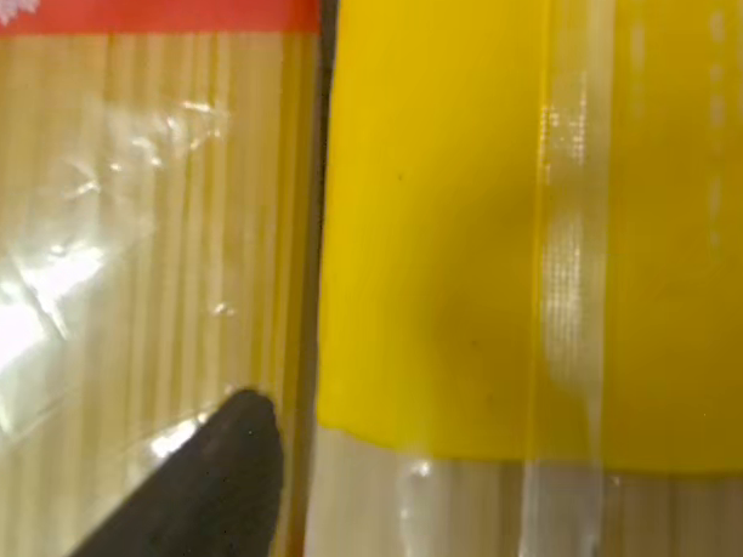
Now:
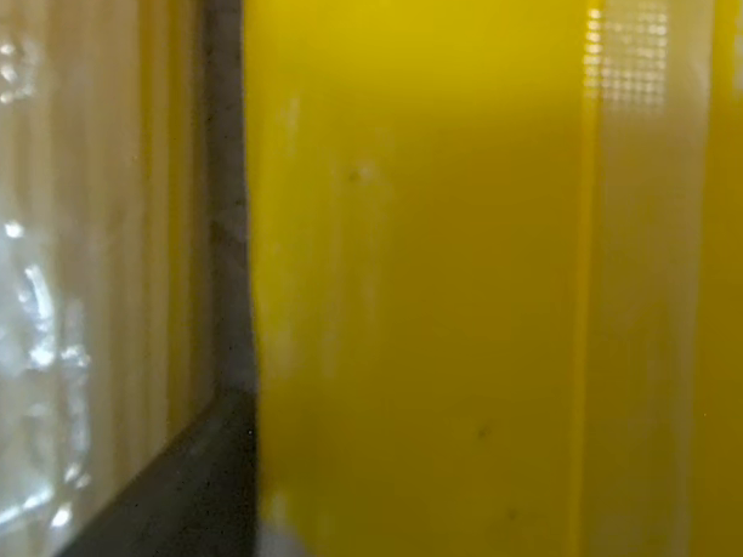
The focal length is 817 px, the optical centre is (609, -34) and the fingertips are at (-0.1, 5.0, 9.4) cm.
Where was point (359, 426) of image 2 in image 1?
[391, 336]
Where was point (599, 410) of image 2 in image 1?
[545, 333]
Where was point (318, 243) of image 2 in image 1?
[371, 218]
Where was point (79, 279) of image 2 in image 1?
[237, 256]
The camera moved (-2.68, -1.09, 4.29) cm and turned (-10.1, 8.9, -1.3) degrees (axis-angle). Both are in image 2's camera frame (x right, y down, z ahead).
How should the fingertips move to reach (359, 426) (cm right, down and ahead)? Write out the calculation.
Match in image 1: (391, 336)
Lens distortion: small
With the camera's turn undone = (391, 336) rotated by (10.1, -8.9, 1.3) degrees = (259, 182)
Shift in y = 182 − 426 = -244 px
Pixels from centre = 182 − (-34) = 216 px
Depth = (focal length × move down − pixels from centre × move ahead) / shift = (817 × (-1.09) − 216 × 4.29) / (-244) = (-890.53 − 926.64) / (-244) = -1817.17 / (-244) = 7.4 cm
Right of the camera ≈ -2.3 cm
Down from the camera ≈ 3.9 cm
Offset = (right, down, depth) − fingertips = (-2.3, 3.9, 7.4) − (-0.1, 5.0, 9.4) = (-2.2, -1.1, -2.0) cm
Between the fingers? no
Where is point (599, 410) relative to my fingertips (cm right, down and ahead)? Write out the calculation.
Match in image 1: (545, 333)
Lens distortion: small
With the camera's turn undone = (545, 333) rotated by (10.1, -8.9, 1.3) degrees = (416, 175)
Shift in y = 175 − 410 = -235 px
Pixels from centre = 175 − (-34) = 209 px
Depth = (focal length × move down − pixels from centre × move ahead) / shift = (817 × (-1.09) − 209 × 4.29) / (-235) = (-890.53 − 896.61) / (-235) = -1787.14 / (-235) = 7.6 cm
Right of the camera ≈ -0.1 cm
Down from the camera ≈ 3.9 cm
Offset = (right, down, depth) − fingertips = (-0.1, 3.9, 7.6) − (-0.1, 5.0, 9.4) = (0.0, -1.1, -1.8) cm
Between the fingers? no
